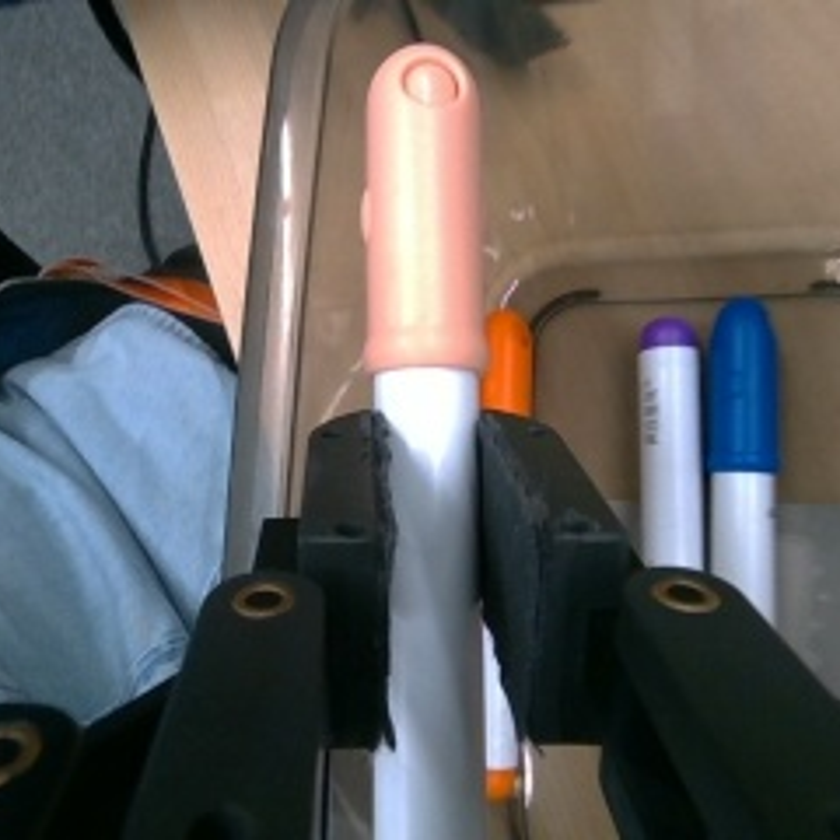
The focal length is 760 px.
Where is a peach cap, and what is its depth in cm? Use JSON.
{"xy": [425, 351], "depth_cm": 9.5}
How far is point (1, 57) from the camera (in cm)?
117.3
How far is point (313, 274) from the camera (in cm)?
12.3
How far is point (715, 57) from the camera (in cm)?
23.5
